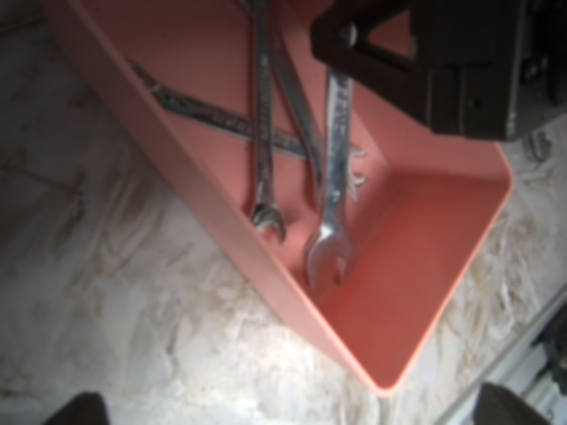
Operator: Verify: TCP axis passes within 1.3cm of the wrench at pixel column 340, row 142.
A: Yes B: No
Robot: B: No
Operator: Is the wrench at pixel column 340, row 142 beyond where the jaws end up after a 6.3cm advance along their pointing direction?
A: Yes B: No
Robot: A: Yes
